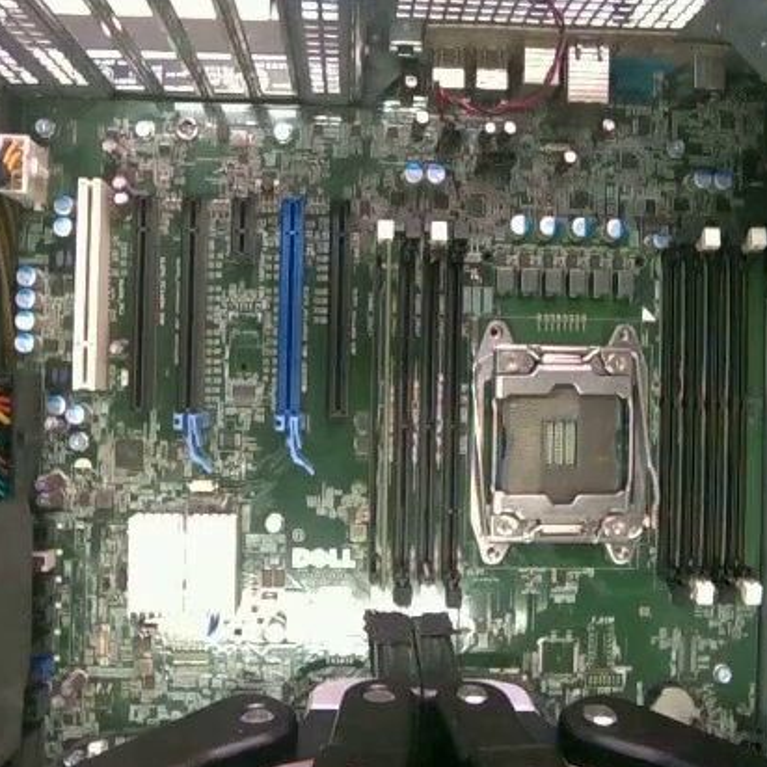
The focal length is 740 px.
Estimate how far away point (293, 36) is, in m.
0.252
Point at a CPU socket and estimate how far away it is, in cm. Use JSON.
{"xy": [565, 475], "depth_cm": 31.4}
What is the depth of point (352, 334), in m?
0.314
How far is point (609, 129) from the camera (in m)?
0.309
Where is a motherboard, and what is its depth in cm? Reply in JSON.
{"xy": [399, 356], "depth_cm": 31.4}
